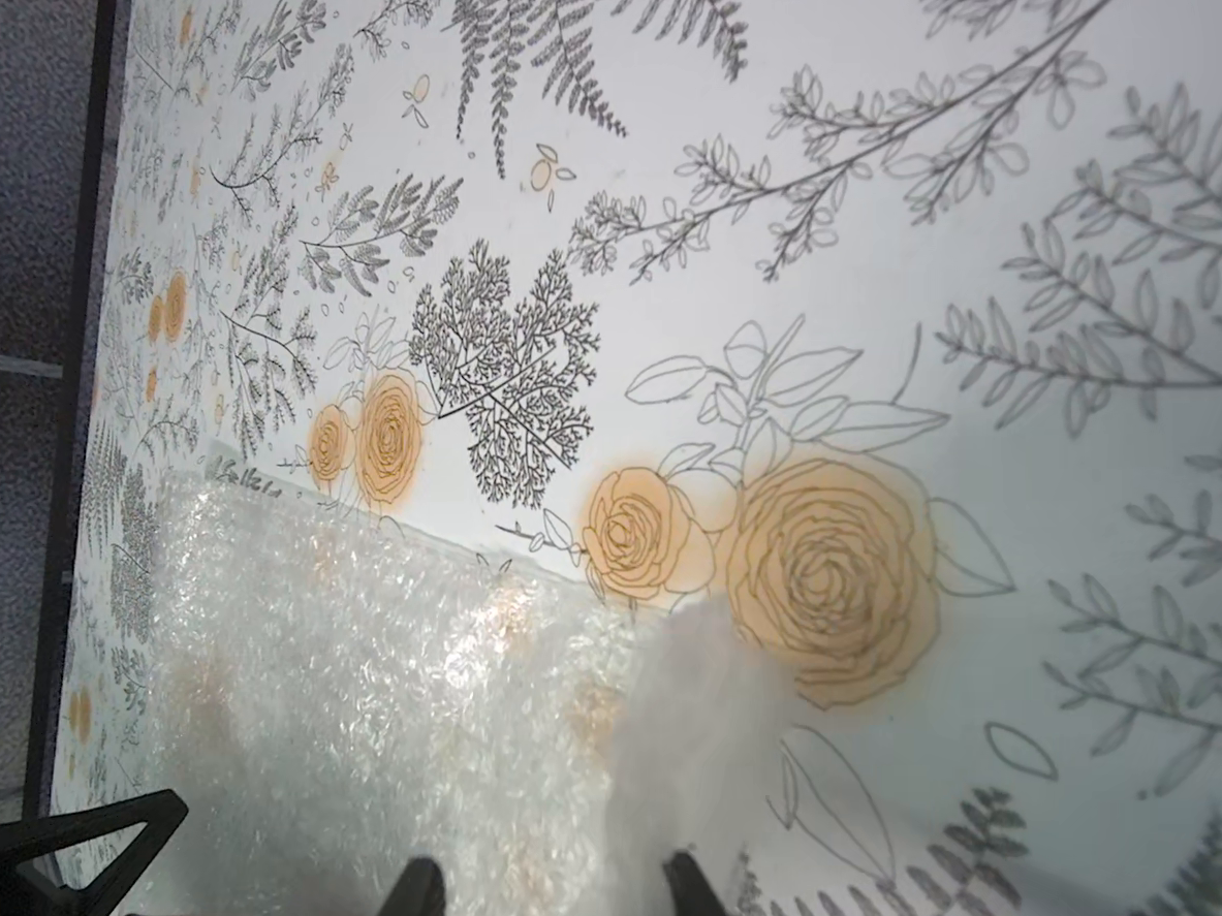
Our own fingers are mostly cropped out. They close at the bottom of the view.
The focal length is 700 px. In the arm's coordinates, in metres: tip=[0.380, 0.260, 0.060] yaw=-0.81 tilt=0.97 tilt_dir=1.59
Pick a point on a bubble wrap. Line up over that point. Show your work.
Bubble wrap: at (402, 697)
Where the gripper would land: (735, 821)
Gap right in the picture: about -0.111 m
Gap up in the picture: about 0.010 m
Picture right, in the arm's axes = (cos(yaw), sin(yaw)) = (cos(-0.81), sin(-0.81)) = (0.689, -0.724)
Picture up, in the arm's axes = (-sin(yaw), cos(yaw)) = (0.724, 0.689)
Move = gap right * picture right + gap up * picture up = -0.111 * (0.689, -0.724) + 0.010 * (0.724, 0.689) = (-0.069, 0.087) m
Goal = tip + move = (0.380, 0.260) + (-0.069, 0.087) = (0.311, 0.347) m
Distance to move = sqrt((-0.069)^2 + 0.087^2) = 0.111 m
Lined up before the move (within 0.02 m)? 0.111 >= 0.02, so no
